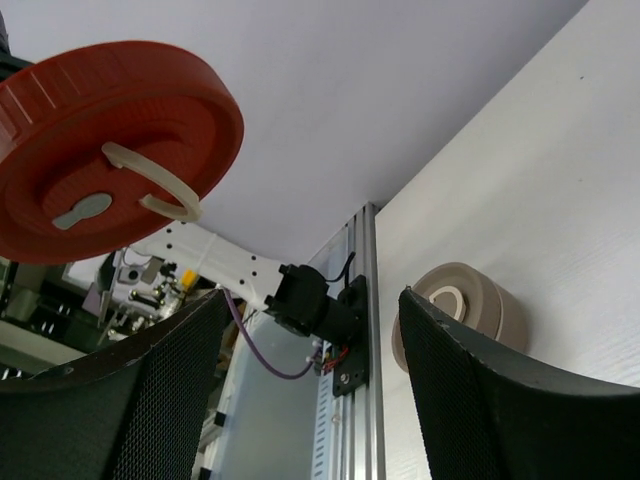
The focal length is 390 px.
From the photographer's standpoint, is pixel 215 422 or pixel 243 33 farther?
pixel 215 422

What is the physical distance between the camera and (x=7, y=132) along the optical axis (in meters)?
0.12

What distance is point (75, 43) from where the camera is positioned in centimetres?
63.7

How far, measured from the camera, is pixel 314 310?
0.54 m

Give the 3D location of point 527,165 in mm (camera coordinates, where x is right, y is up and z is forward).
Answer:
(240, 90, 449)

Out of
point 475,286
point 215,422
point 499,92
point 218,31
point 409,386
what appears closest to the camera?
point 475,286

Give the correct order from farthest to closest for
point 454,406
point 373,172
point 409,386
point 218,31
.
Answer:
point 373,172
point 218,31
point 409,386
point 454,406

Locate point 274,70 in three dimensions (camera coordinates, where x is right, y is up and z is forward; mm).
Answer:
(-77, 292, 659)

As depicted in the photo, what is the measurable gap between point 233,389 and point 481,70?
85.8cm

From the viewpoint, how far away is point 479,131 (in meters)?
0.58

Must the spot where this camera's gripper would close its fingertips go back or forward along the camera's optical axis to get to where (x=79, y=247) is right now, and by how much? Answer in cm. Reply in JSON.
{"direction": "forward", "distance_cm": 3.9}

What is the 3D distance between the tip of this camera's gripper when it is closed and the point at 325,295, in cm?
41.6

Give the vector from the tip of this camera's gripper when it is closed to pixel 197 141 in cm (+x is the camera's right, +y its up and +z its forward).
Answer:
(-5.6, 7.0, 4.1)

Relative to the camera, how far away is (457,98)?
0.66 m

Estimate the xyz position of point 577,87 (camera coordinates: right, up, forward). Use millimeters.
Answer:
(294, 178, 442)

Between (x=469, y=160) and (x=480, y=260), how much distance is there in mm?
190

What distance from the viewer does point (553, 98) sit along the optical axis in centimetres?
46.8

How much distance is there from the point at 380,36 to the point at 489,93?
0.676 feet

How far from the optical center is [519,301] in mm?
367

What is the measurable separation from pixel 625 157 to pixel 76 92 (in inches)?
16.31

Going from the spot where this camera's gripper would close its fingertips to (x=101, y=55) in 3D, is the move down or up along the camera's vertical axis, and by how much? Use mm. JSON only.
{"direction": "up", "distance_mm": 80}

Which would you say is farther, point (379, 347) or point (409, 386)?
point (379, 347)

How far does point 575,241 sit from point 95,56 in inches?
14.85

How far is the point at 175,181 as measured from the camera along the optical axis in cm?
15.9

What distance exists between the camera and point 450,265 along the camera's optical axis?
1.240 feet

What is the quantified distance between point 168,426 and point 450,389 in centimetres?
6.8
